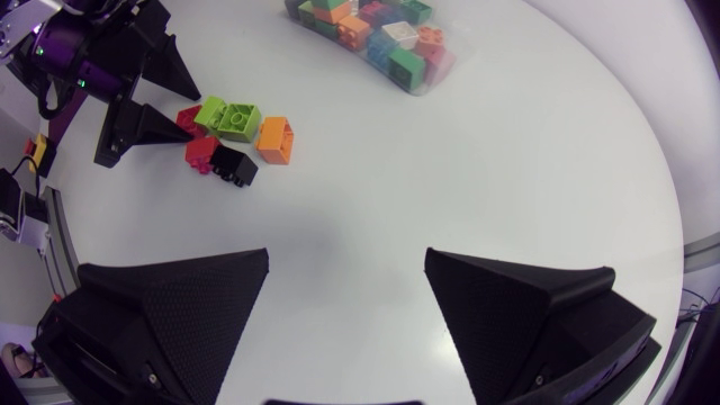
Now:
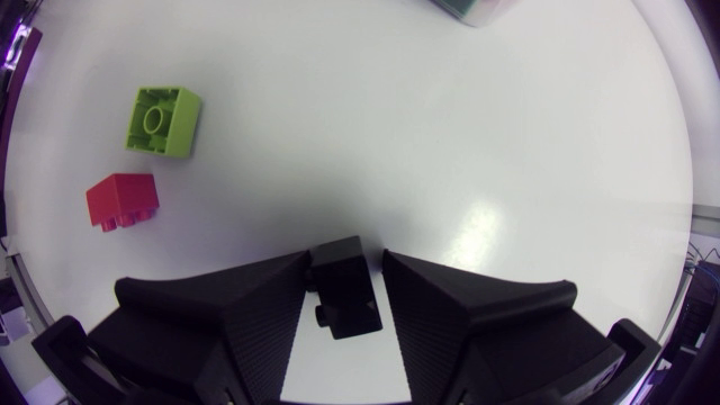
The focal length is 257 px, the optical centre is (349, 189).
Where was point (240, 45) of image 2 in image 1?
[291, 96]
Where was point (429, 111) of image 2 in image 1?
[379, 138]
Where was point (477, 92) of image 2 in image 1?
[410, 131]
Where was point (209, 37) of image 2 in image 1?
[275, 89]
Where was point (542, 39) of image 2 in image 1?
[470, 101]
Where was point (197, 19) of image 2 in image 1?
[269, 77]
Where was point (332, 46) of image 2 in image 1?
[336, 104]
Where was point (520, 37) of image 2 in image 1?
[450, 101]
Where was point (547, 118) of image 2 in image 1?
[462, 146]
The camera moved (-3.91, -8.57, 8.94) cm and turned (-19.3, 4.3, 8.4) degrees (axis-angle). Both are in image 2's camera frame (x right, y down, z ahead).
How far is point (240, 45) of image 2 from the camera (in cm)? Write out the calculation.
In image 1: (291, 96)
Lens distortion: too large to triangulate
Depth: about 11.0 cm
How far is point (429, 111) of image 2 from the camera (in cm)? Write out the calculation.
In image 1: (379, 138)
Lens distortion: small
Without the rotation = (379, 138) rotated by (19.3, -4.3, -8.4) degrees = (347, 35)
Shift in x = 347 - 429 = -82 px
Pixels from centre = 347 - 349 = -2 px
Depth = (focal length * move right - pixels from centre * move ahead) / shift = (257 * (-3.91) - (-2) * 8.94) / (-82) = (-1004.87 - (-17.88)) / (-82) = -986.99 / (-82) = 12.0 cm
